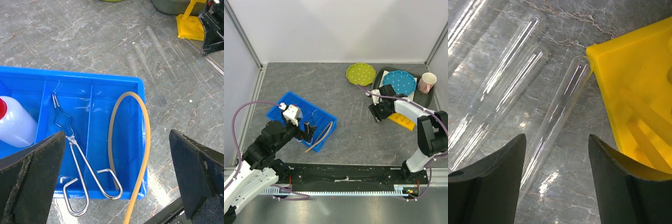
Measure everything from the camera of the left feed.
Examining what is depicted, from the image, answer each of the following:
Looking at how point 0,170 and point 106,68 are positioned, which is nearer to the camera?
point 0,170

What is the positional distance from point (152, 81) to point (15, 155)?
0.38m

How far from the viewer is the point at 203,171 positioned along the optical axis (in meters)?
0.09

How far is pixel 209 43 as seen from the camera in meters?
0.40

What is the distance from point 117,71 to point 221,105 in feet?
0.85

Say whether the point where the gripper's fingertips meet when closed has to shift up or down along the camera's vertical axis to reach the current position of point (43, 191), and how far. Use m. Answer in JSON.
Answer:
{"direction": "down", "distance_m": 0.028}

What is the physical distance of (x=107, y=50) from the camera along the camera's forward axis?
17.63 inches

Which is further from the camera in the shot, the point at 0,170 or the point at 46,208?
the point at 46,208

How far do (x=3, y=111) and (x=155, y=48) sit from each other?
1.227 feet

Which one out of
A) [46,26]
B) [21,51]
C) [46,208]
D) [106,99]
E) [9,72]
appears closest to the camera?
[46,208]

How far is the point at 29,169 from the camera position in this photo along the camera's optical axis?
92 millimetres

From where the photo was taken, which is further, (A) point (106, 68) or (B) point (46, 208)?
(A) point (106, 68)

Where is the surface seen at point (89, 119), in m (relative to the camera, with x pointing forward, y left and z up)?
(0.313, 0.038, -0.012)

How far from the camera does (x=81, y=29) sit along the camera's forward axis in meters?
0.46

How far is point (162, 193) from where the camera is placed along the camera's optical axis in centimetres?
33.8

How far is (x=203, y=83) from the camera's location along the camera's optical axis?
0.44m

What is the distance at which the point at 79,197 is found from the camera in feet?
0.81

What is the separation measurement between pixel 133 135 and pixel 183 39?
0.32m

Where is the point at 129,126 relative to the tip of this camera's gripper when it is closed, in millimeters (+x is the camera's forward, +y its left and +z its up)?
(224, -32, -11)

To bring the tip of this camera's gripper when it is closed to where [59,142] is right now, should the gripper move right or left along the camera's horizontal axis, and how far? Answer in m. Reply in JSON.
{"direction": "left", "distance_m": 0.043}

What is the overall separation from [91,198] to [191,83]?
13.60 inches

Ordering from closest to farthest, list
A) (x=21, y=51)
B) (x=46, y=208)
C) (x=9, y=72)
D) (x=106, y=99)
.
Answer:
1. (x=46, y=208)
2. (x=9, y=72)
3. (x=106, y=99)
4. (x=21, y=51)

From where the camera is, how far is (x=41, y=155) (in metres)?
0.11

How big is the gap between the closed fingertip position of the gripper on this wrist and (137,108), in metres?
0.17

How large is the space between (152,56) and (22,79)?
0.989 feet

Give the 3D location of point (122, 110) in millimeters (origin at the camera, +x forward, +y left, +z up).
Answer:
(386, -21, 2)

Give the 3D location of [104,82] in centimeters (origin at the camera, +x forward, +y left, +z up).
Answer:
(32.7, 1.4, 5.2)
